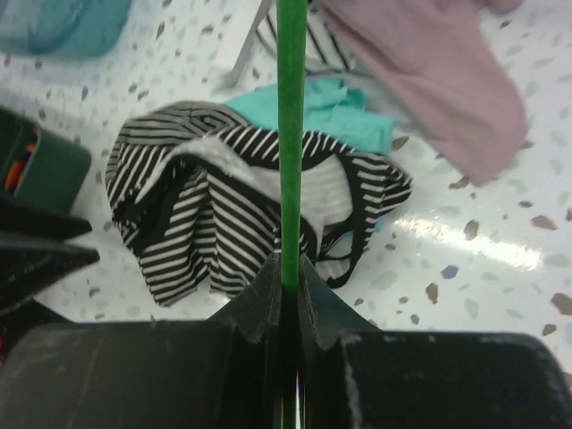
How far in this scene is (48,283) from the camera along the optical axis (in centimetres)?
29.2

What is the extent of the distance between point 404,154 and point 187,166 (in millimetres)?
220

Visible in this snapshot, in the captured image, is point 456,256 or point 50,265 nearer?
point 50,265

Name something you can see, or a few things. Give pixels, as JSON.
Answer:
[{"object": "hanger", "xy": [288, 134]}]

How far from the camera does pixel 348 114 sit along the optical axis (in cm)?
35.2

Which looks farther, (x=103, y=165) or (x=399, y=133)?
(x=103, y=165)

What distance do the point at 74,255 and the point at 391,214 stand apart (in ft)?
0.974

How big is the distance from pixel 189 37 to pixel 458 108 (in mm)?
362

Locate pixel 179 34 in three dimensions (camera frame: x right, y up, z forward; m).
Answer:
(-0.158, 0.258, 0.484)

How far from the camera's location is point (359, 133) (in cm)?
33.4

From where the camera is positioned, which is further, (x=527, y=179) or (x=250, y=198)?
(x=527, y=179)

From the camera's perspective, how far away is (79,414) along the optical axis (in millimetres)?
29

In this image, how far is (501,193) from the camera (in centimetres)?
33.6

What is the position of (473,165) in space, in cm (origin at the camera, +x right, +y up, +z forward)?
(17.5, 5.3, 33.9)

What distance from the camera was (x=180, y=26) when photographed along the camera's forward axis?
485mm

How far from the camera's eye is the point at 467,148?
338 millimetres

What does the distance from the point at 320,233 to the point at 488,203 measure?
0.170 m

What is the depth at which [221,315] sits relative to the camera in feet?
0.274
